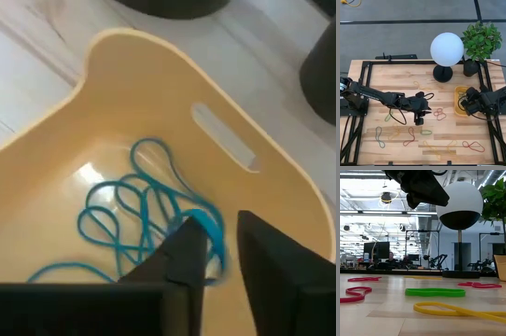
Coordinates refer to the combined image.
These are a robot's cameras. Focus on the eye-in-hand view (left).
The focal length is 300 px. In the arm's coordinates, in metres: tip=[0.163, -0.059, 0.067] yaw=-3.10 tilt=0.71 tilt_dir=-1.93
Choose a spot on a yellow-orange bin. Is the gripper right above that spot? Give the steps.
Yellow-orange bin: pixel (34, 195)
Going straight down, the gripper lands at: (165, 238)
Offset right in the picture ~ -0.078 m
Offset up in the picture ~ 0.022 m
Picture right, in the arm's axes = (cos(yaw), sin(yaw)) = (cos(-3.10), sin(-3.10)) = (-0.999, -0.042)
Picture up, in the arm's axes = (-sin(yaw), cos(yaw)) = (0.042, -0.999)
Move = offset right * picture right + offset up * picture up = -0.078 * (-0.999, -0.042) + 0.022 * (0.042, -0.999) = (0.079, -0.019) m
Target = tip + move = (0.163, -0.059) + (0.079, -0.019) = (0.242, -0.078) m
Distance to move = sqrt(0.079**2 + (-0.019)**2) = 0.081 m
Lined up (within 0.02 m)? 0.081 >= 0.02, so no
